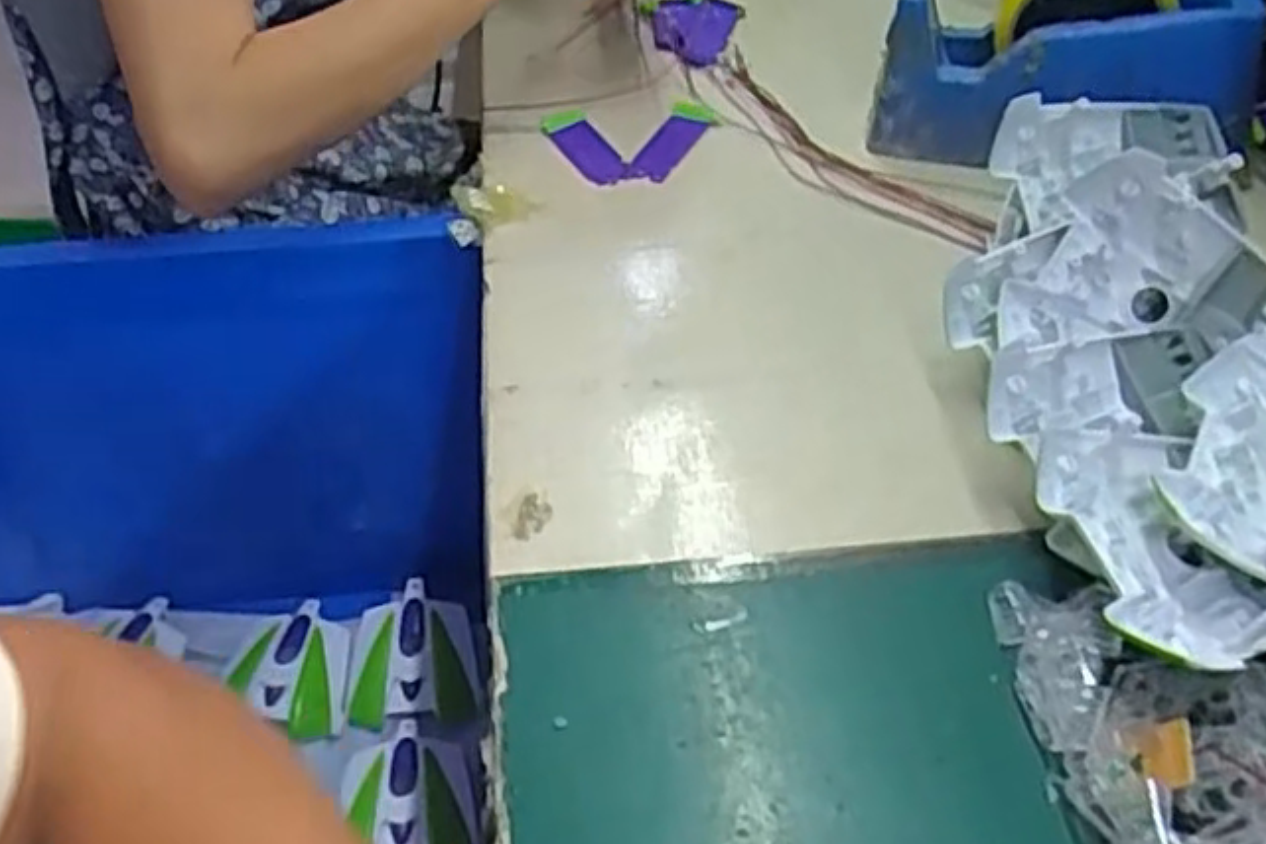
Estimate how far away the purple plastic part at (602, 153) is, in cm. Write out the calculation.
Edges: (544, 135), (713, 121)
Real size: about 10.2 cm
Size in the image = sqrt((713 - 544)^2 + (135 - 121)^2) = 170 px
Focal length: about 1170 px
Depth = focal length * real size / size in the image = 1170 * 10.2 / 170 = 70.2 cm
